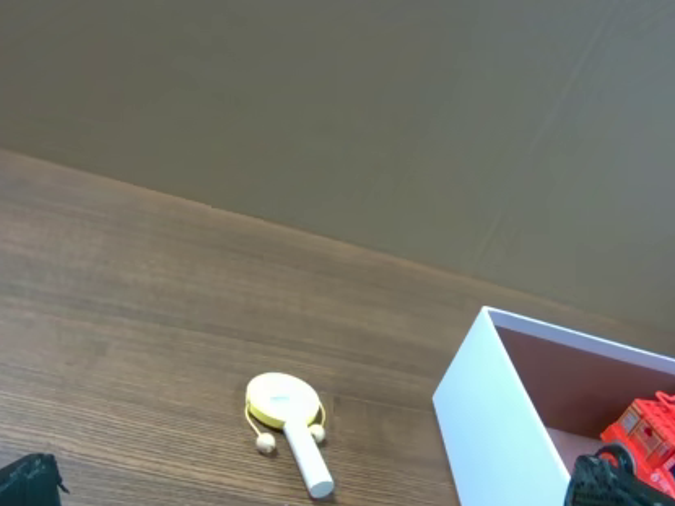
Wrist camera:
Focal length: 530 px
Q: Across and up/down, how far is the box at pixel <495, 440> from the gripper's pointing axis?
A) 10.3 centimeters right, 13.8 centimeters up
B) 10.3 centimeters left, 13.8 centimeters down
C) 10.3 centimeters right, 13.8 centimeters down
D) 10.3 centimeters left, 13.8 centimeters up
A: C)
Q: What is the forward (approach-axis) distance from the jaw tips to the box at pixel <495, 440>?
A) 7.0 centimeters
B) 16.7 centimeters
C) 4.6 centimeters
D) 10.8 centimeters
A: B)
